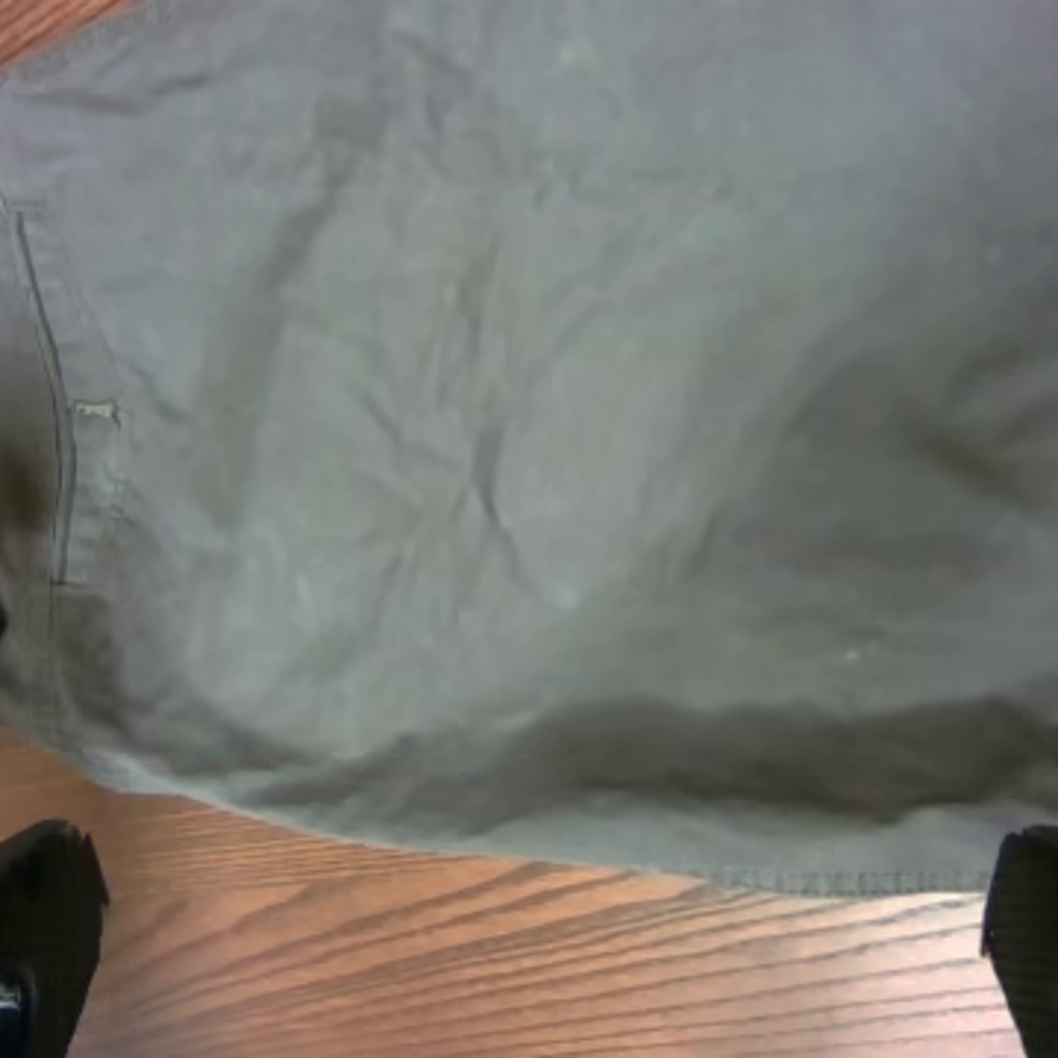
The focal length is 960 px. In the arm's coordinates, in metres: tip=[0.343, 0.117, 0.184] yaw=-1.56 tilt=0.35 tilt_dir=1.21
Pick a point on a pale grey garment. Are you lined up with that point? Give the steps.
Pale grey garment: pixel (712, 439)
Going straight down, the gripper lands at: (766, 455)
Offset right in the image ≈ -0.016 m
Offset up in the image ≈ 0.003 m
Image right, in the arm's axes = (cos(yaw), sin(yaw)) = (cos(-1.56), sin(-1.56)) = (0.011, -1.000)
Image up, in the arm's axes = (-sin(yaw), cos(yaw)) = (1.000, 0.011)
Move = offset right * image right + offset up * image up = -0.016 * (0.011, -1.000) + 0.003 * (1.000, 0.011) = (0.003, 0.016) m
New position = tip + move = (0.343, 0.117) + (0.003, 0.016) = (0.346, 0.133) m
Length of the move = sqrt(0.003^2 + 0.016^2) = 0.016 m
Lined up (within 0.02 m)? 0.016 < 0.02, so yes
